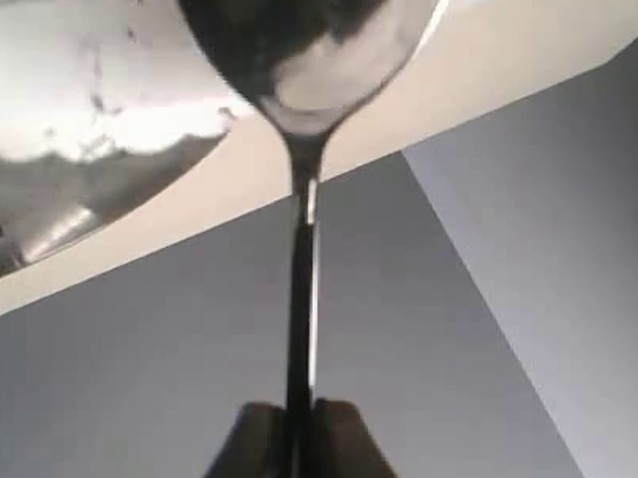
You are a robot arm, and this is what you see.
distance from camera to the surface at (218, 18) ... 0.103 m
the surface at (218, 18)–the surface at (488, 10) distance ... 0.381 m
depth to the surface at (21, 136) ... 0.114 m
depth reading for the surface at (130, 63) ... 0.128 m
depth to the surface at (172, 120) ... 0.137 m
